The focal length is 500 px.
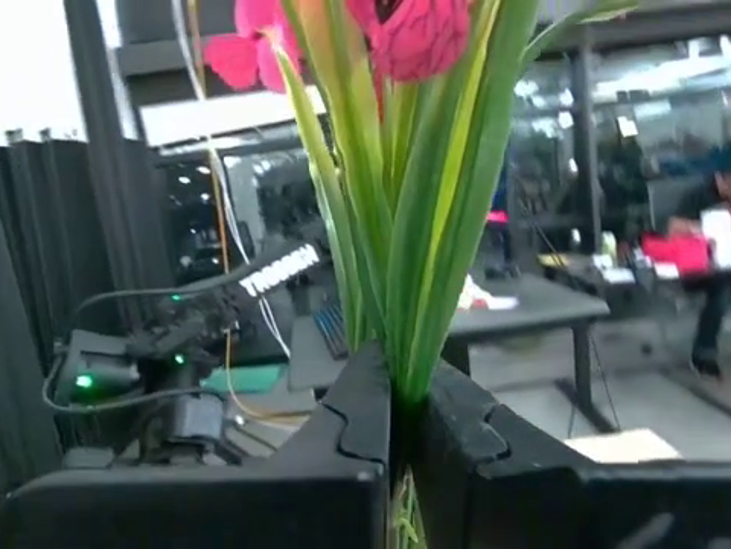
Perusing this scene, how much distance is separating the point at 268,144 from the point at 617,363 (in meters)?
2.870

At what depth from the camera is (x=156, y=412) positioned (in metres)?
0.459

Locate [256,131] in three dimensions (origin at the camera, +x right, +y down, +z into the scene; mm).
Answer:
(-797, -1041, 3587)

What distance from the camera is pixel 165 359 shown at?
487mm

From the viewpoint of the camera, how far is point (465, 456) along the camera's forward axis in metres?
0.061

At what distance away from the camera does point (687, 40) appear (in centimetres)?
365.6

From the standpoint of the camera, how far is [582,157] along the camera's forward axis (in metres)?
3.821

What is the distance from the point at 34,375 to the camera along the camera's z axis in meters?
2.143

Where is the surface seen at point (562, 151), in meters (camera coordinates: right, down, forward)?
(1.525, -0.950, 3.838)

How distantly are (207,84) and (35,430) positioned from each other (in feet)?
7.568

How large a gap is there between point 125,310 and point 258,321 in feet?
10.165

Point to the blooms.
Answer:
[414,31]

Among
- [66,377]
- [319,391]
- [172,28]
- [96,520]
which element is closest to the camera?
[96,520]

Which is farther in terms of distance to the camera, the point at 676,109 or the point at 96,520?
the point at 676,109

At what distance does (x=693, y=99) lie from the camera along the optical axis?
3.736 metres

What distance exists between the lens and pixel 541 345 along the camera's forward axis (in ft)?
12.055

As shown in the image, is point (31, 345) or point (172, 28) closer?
point (31, 345)

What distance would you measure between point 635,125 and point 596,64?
555 millimetres
